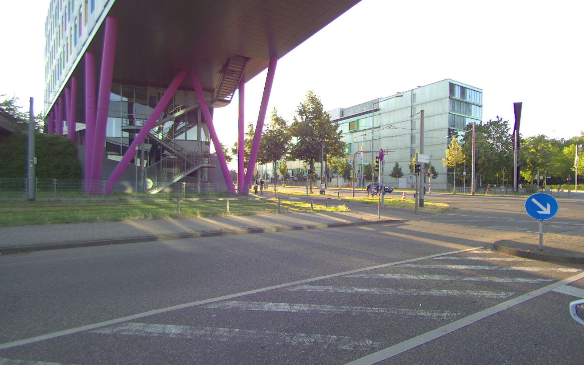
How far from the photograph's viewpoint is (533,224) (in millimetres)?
11854

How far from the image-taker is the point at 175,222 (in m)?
10.6

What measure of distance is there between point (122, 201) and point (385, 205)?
17.7m

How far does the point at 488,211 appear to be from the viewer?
57.4 feet

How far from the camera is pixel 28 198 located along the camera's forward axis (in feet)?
59.3

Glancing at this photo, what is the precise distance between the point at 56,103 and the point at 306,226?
48.7 m

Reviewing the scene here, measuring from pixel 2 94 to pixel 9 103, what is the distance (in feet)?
26.2

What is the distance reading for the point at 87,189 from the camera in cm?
2448

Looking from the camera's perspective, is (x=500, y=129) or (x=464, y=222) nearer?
(x=464, y=222)

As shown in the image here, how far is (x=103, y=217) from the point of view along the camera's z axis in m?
10.8

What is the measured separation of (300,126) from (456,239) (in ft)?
99.0

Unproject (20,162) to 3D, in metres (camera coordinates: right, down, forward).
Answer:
(-24.74, -1.94, 27.04)

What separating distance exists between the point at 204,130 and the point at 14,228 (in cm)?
2837

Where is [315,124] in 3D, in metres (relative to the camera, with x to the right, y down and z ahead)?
(2.67, -7.28, 37.89)

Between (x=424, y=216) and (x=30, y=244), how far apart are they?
15.5 metres

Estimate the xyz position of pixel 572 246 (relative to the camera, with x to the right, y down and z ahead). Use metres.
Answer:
(6.43, 1.38, 6.92)

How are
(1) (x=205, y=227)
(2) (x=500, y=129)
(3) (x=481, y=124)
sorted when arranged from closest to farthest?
(1) (x=205, y=227) → (2) (x=500, y=129) → (3) (x=481, y=124)

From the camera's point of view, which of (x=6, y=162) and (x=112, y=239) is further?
(x=6, y=162)

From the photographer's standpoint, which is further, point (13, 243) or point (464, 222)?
point (464, 222)

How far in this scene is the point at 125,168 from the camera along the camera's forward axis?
1292 inches

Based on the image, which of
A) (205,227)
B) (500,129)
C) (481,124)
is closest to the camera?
(205,227)

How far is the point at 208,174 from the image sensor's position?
36.9 metres

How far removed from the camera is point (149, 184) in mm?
28856
